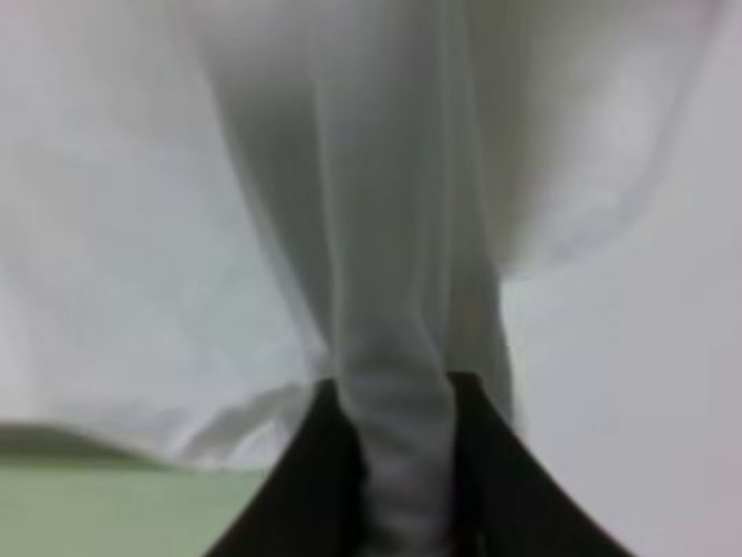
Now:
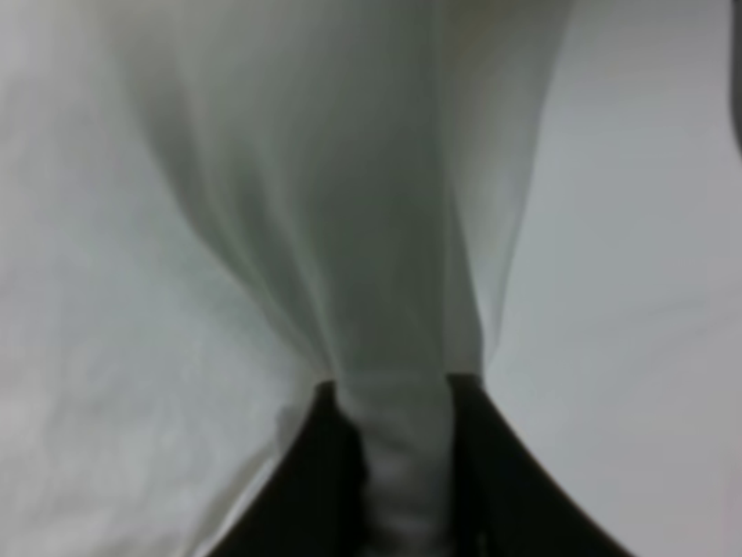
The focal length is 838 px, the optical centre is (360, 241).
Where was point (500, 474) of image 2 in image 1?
on the gripper
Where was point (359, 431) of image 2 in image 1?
on the gripper
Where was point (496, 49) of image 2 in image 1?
out of view
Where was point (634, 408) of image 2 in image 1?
out of view
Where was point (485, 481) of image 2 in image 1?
on the gripper
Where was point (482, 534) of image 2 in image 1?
on the gripper
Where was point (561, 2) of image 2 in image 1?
out of view
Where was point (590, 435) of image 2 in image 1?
out of view
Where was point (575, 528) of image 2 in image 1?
on the gripper
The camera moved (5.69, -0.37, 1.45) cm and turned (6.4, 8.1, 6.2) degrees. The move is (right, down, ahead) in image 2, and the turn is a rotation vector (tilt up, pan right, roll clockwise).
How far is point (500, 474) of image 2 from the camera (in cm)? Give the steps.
Same point in image 1: it moves with the camera, so can't triangulate
Depth by eye ≈ 9.4 cm
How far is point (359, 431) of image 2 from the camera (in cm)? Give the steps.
Same point in image 1: it moves with the camera, so can't triangulate
Depth by eye ≈ 10.5 cm
